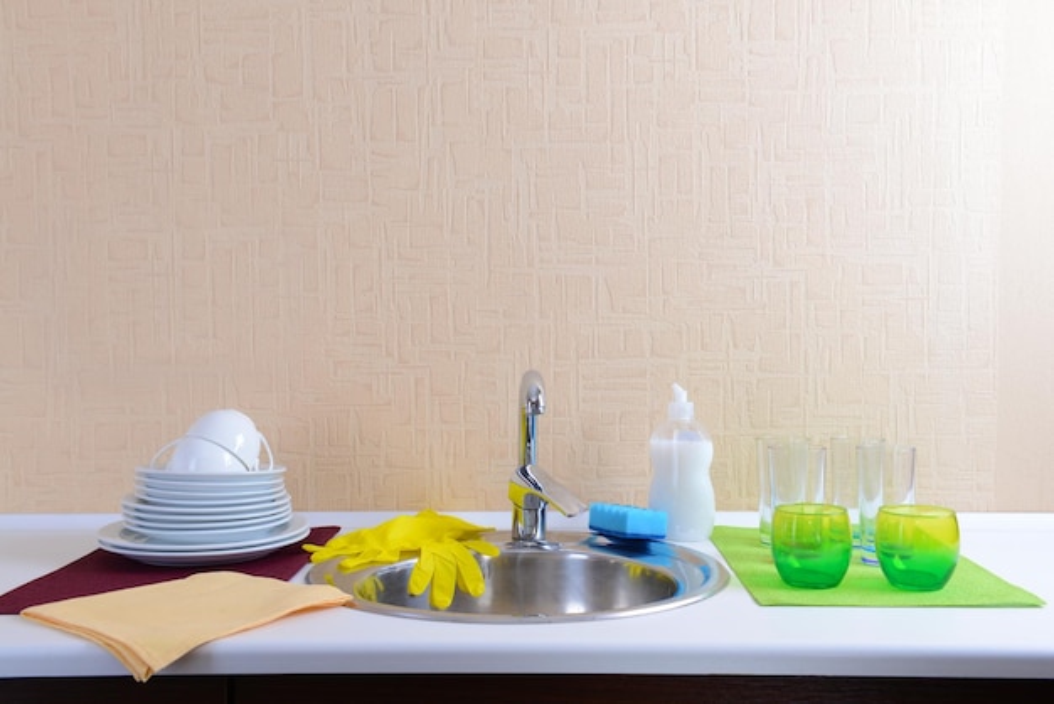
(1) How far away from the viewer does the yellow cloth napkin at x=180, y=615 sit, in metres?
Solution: approximately 1.567 metres
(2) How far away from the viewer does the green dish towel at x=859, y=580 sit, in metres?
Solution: approximately 1.759 metres
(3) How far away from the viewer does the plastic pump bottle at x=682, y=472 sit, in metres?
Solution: approximately 1.959 metres
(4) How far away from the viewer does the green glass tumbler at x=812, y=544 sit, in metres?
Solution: approximately 1.699 metres
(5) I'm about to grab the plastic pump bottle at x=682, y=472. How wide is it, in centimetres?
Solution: approximately 7.0 centimetres
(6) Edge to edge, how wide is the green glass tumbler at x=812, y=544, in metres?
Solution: approximately 0.083 metres
